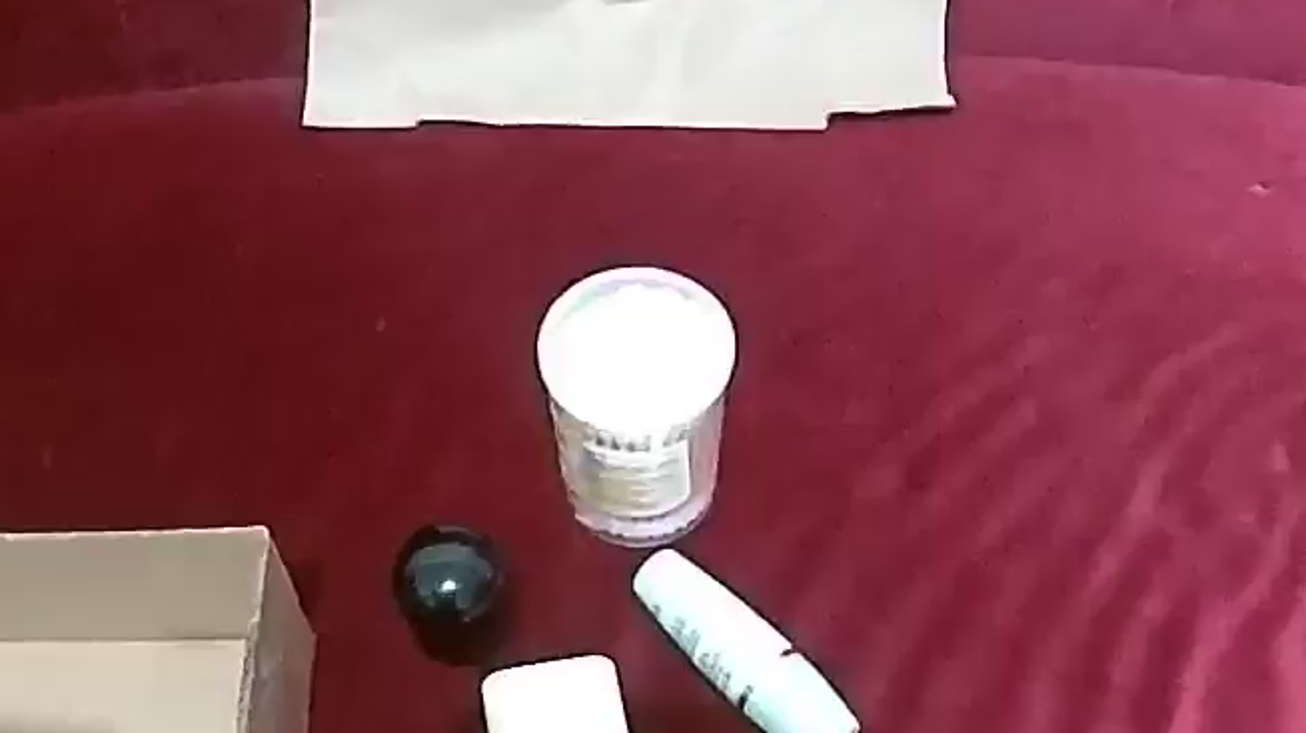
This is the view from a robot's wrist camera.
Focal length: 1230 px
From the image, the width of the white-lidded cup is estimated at 5.2 cm.
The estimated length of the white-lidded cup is 9.3 cm.
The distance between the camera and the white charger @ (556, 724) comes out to 37.0 cm.
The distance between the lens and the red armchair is 44.5 cm.
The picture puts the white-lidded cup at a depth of 37.6 cm.
